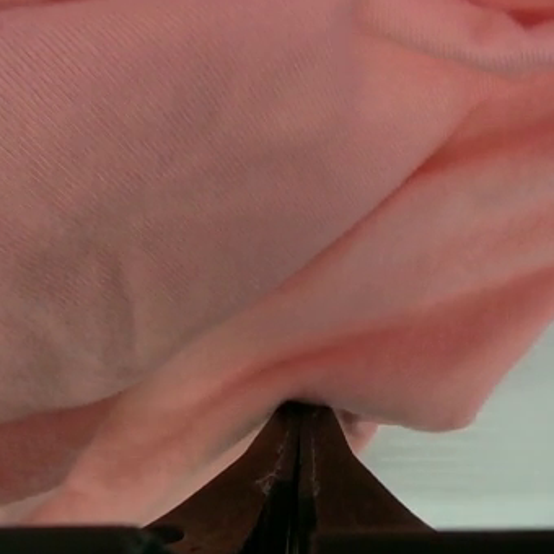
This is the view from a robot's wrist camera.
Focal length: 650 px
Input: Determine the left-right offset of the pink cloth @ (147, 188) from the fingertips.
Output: Left: 1.9 cm
